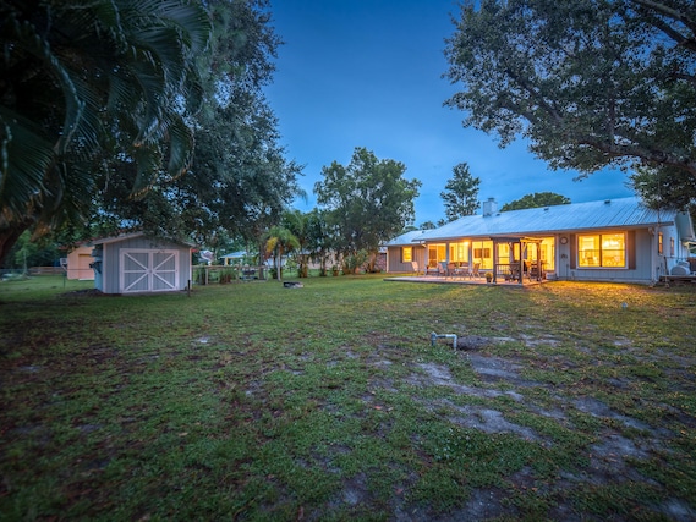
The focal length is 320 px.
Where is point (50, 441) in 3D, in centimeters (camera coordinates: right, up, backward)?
(-229, -140, -258)

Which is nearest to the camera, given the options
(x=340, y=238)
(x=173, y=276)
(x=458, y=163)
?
(x=173, y=276)

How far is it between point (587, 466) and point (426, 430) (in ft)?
3.61

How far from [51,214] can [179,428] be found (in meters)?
3.15

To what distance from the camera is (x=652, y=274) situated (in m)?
13.5

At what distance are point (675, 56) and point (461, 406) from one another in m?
13.2

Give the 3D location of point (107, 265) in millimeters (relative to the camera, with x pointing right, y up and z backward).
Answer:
(-10351, -209, -14274)

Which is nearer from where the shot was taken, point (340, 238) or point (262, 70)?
point (262, 70)

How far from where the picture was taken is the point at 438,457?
2210mm

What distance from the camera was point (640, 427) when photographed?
2.56 metres

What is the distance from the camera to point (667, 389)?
324 centimetres

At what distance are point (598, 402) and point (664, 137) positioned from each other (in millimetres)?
11260

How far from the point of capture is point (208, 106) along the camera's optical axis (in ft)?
20.7

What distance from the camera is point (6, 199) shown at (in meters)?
2.89

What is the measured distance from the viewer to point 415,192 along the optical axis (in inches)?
987

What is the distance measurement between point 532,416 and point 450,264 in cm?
1553

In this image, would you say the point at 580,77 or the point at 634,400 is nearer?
the point at 634,400

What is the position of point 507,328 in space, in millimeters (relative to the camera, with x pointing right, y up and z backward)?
(3148, -1324, -6109)

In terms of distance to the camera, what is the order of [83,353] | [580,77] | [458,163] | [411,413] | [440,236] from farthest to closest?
[458,163] > [440,236] > [580,77] > [83,353] > [411,413]

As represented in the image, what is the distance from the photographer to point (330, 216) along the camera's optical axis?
80.2 feet

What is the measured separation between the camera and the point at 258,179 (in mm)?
9687

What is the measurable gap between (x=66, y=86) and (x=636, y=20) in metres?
13.3

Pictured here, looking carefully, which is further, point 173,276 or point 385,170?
point 385,170
